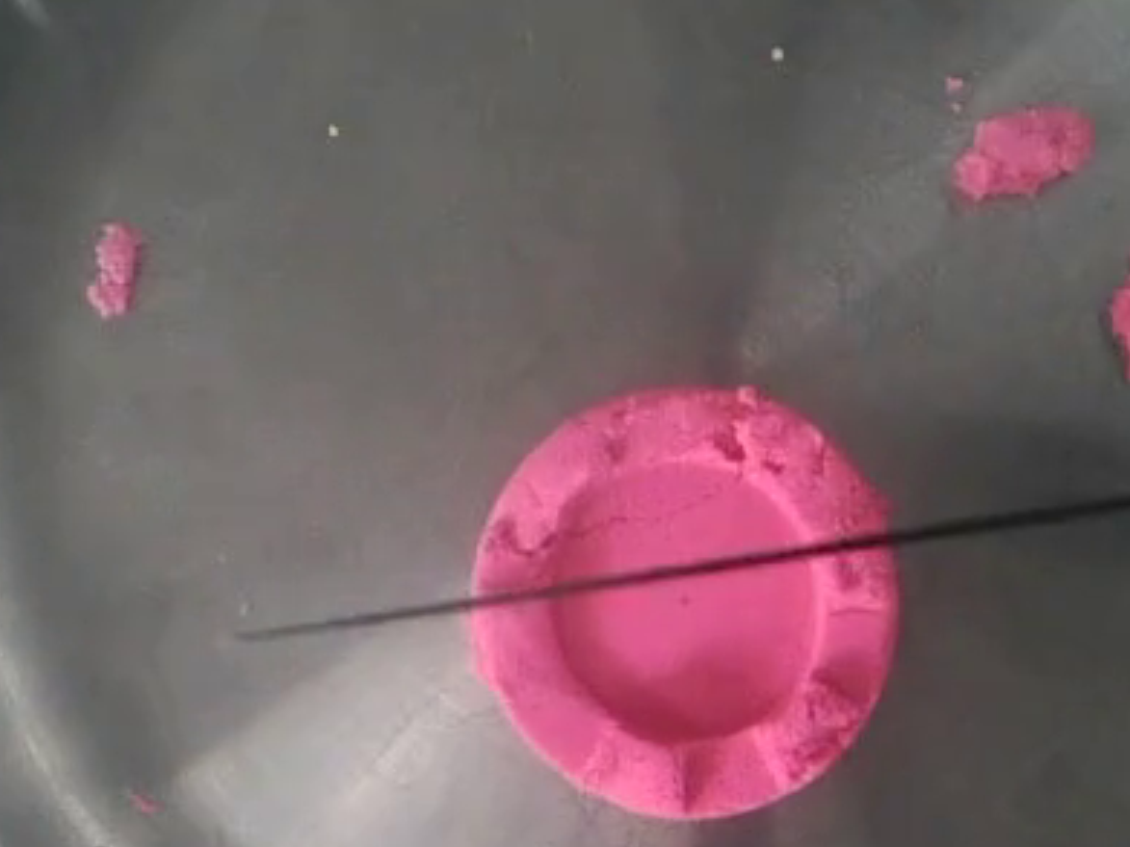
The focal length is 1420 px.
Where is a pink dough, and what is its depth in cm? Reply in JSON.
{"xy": [686, 599], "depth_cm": 20.4}
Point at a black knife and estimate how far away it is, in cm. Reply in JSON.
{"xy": [836, 539], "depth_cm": 20.0}
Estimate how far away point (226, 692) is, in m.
0.228
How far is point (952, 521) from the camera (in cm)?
22.4
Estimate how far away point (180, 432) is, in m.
0.229
